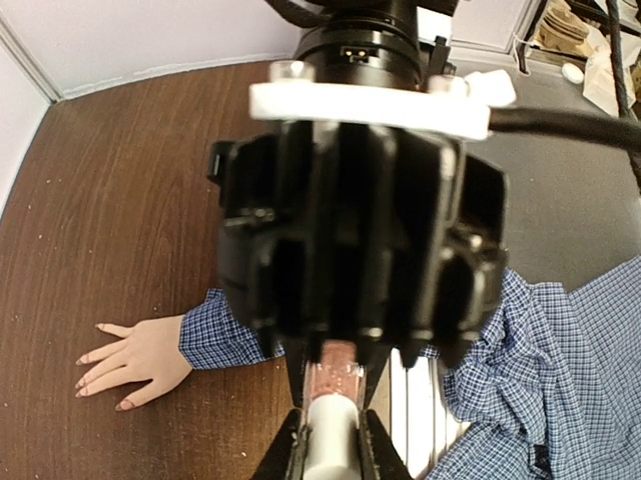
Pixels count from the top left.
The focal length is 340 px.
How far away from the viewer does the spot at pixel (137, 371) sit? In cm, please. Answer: 32.0 cm from the camera.
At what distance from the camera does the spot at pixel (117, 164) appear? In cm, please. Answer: 45.4 cm.
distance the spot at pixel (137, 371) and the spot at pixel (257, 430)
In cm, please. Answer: 14.9 cm or so.
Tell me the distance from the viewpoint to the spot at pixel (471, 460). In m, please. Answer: It's about 0.288 m away.
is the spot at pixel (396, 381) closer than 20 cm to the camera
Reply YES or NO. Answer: NO
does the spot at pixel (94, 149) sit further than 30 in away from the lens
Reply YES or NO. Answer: NO
